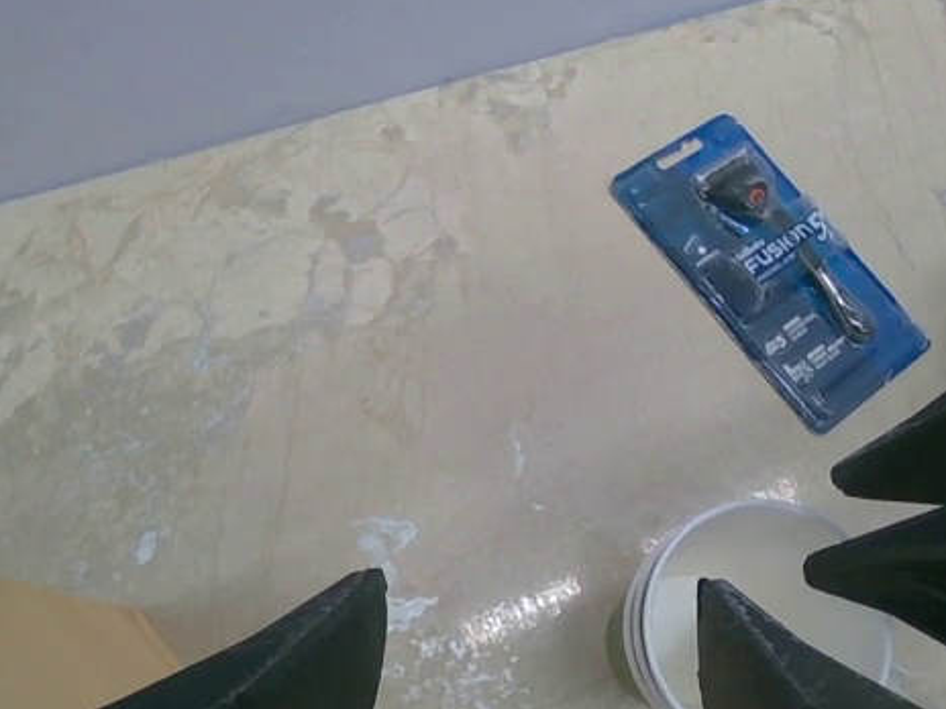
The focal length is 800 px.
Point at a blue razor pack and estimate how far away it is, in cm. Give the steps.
Location: (771, 267)
Edge pixels: (668, 145), (875, 392)
Size in pixels = √((875 − 668)² + (392 − 145)²) = 322 px
Actual size ≈ 19.9 cm
Distance from the camera = focal length × actual size / size in pixels = 800 × 19.9 / 322 = 49.4 cm
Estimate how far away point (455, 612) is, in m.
0.399
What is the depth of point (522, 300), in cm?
45.2
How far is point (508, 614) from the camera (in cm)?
40.3
